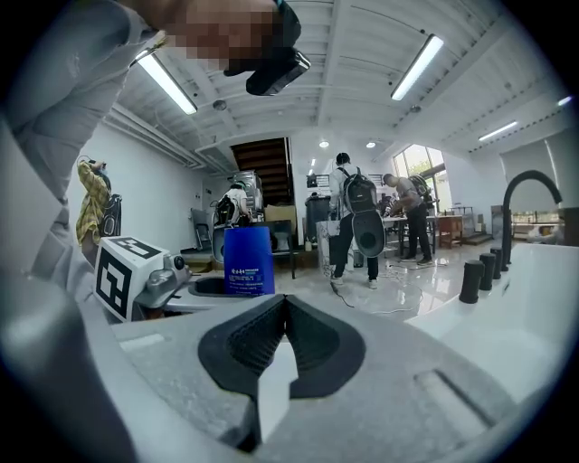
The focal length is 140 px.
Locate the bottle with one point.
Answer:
(249, 261)

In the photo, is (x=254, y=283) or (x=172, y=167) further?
(x=172, y=167)

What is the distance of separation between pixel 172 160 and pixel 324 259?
384.7 cm

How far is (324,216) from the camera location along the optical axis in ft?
8.516

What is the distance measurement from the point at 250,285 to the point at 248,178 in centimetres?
286.3

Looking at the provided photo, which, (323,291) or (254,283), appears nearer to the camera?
(254,283)

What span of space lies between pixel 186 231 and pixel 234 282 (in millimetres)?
3764

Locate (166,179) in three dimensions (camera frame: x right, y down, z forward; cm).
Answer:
(-266.8, -107.1, 234.1)

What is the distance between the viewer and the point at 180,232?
9.020 feet

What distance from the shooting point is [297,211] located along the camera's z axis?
8.549 feet

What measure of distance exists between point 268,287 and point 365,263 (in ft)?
8.190

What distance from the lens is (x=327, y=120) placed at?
2.309 meters

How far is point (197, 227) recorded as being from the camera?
10.183ft

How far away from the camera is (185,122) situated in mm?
1847

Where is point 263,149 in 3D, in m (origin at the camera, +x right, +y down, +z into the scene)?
(-0.584, -1.913, 3.045)

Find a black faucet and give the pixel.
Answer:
(507, 206)

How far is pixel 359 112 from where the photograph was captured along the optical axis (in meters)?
2.029

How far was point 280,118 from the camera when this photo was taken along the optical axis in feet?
7.518
